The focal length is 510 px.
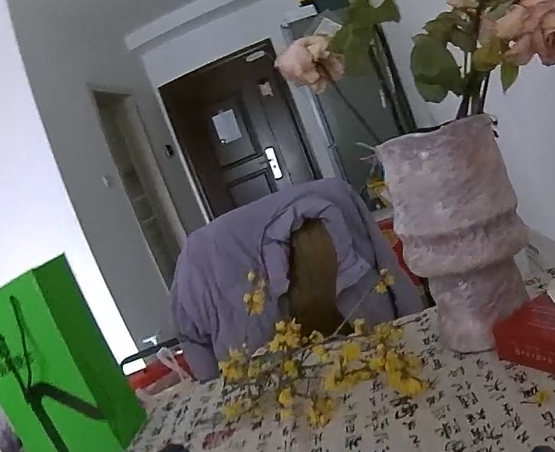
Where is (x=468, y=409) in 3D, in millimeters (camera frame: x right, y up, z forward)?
(179, -170, 432)

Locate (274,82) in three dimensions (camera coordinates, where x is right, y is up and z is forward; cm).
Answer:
(-6.9, 146.9, 506.5)

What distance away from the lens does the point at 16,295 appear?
637 millimetres

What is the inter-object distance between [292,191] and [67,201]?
2.14 meters

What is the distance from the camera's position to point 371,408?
0.51m

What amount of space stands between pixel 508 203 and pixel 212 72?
16.325ft

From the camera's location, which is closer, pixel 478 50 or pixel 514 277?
pixel 478 50

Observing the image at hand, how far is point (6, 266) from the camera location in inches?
122.80

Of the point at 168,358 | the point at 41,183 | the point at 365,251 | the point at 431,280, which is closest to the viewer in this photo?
the point at 431,280

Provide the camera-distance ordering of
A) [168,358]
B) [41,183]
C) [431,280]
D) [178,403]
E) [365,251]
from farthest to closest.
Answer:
[41,183], [168,358], [365,251], [178,403], [431,280]

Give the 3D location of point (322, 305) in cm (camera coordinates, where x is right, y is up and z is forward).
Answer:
(11.3, -19.9, 126.4)

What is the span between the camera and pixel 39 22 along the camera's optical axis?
3206 mm

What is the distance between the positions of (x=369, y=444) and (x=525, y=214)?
3.999 ft

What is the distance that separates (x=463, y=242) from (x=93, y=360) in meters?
0.52

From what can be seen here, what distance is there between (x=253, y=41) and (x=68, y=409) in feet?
15.84

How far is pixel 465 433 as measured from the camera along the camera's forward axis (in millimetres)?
400

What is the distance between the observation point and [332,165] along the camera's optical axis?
16.780 ft

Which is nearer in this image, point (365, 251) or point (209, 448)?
point (209, 448)

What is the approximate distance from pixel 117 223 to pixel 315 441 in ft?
10.70

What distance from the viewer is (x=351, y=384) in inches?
22.75

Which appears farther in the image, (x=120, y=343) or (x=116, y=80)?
(x=116, y=80)

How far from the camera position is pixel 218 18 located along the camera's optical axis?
4.95 metres

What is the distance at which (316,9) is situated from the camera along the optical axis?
3.15 m
